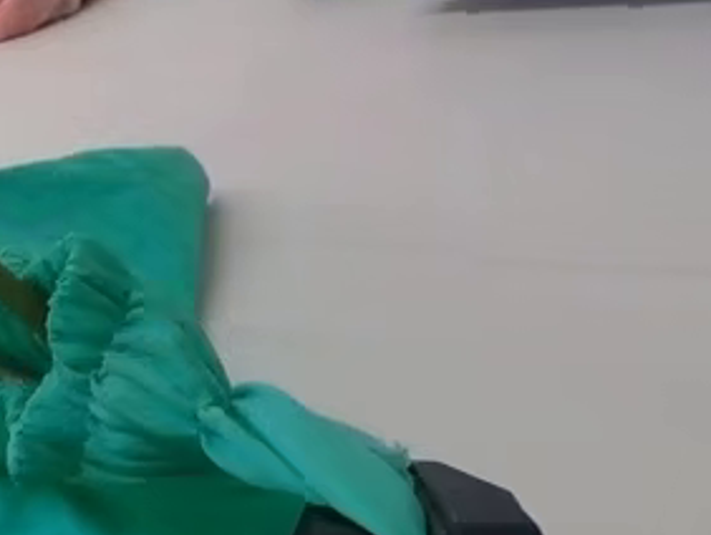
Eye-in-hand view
Let me know the depth of the spot at pixel (213, 402).
=> About 0.10 metres from the camera.
Find the distance between the spot at pixel (197, 248) and the camera.
=> The spot at pixel (197, 248) sits about 0.42 metres away.
Check: the spot at pixel (59, 16) nearer than 0.6 metres to camera? True or false?
=> False.
Please determine whether the spot at pixel (124, 473) is closer to the camera than the spot at pixel (394, 518). True or false?
=> False.
What's the camera depth reading for the spot at pixel (152, 374)?
=> 0.10 metres from the camera.
Depth of the spot at pixel (152, 364) from the viewer?
=> I'd say 0.10 metres.
